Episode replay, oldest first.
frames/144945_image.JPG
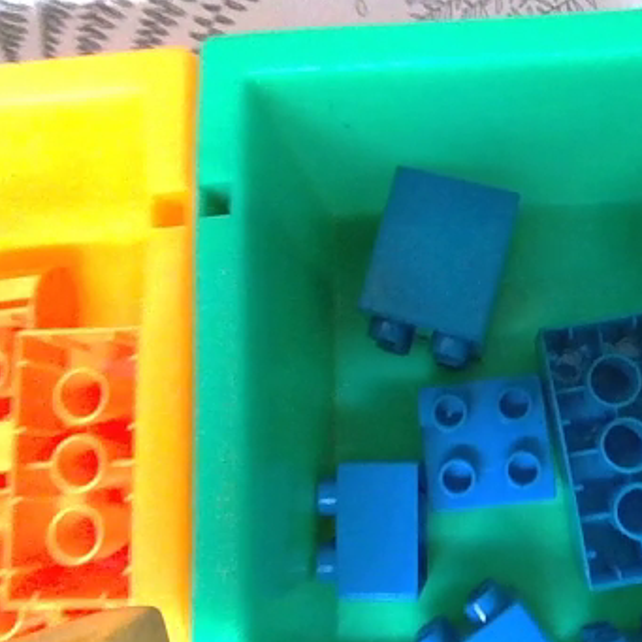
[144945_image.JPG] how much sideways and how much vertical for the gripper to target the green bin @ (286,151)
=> left by 3.1 centimeters, then up by 4.4 centimeters
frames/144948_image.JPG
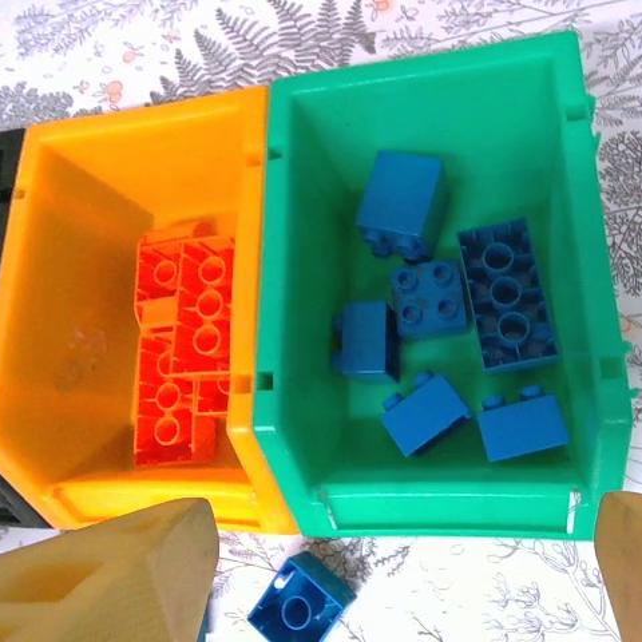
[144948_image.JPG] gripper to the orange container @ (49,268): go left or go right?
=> left
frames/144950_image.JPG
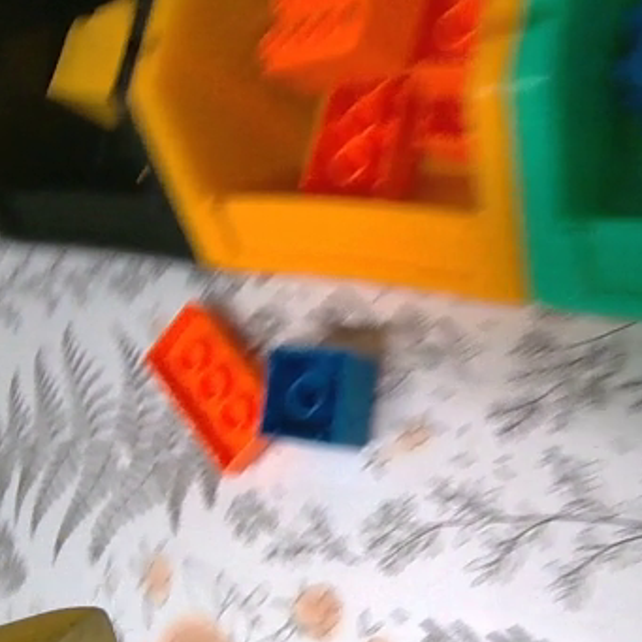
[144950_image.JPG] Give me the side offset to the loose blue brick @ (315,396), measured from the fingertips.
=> left by 3.6 centimeters
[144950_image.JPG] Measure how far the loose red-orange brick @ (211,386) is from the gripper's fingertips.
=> 20.5 centimeters
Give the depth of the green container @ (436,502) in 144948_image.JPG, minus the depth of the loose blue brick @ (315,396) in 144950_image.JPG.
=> -5.6 centimeters
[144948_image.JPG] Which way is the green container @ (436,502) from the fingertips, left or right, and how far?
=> right by 1.3 centimeters
